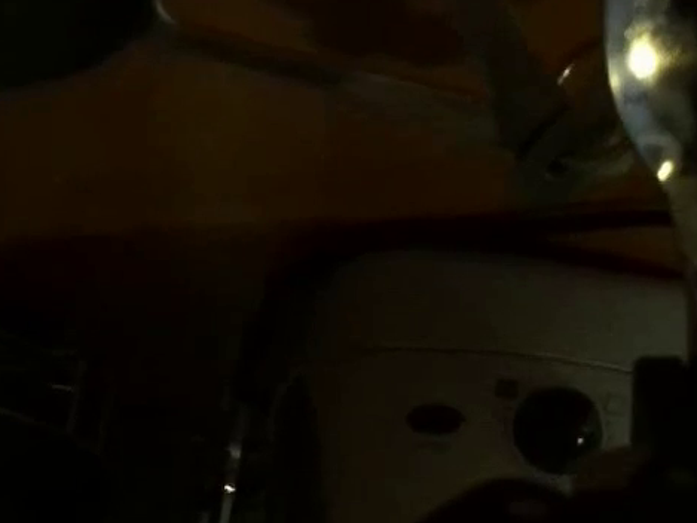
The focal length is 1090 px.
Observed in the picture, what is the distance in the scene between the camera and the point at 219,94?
286 mm

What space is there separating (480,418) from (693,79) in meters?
0.179

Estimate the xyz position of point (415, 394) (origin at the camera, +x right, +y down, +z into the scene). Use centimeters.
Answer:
(2.0, 3.8, 31.4)

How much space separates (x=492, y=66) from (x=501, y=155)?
0.098 metres

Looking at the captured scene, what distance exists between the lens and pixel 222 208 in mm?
346

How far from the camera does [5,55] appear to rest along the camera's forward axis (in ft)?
0.692

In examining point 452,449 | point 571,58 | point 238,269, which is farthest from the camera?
point 238,269

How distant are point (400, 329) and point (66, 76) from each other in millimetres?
146

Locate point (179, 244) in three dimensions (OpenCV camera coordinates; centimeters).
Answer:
(-5.5, -0.5, 37.3)

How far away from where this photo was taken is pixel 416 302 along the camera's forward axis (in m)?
0.326

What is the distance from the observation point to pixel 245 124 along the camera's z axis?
298mm

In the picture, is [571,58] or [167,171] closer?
[571,58]

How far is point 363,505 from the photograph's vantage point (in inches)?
12.28

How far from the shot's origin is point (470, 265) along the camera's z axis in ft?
1.077

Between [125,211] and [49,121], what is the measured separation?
0.173 ft

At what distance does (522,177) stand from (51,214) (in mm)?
192

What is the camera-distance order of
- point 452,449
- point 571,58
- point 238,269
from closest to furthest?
point 571,58 → point 452,449 → point 238,269

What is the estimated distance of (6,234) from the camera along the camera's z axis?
38.5 cm

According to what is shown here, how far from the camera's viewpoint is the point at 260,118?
0.964 ft

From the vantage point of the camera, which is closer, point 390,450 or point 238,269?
point 390,450

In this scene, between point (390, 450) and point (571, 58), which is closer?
point (571, 58)

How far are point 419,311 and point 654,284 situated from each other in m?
0.075

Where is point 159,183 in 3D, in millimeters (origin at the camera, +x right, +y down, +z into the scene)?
(-54, -23, 335)
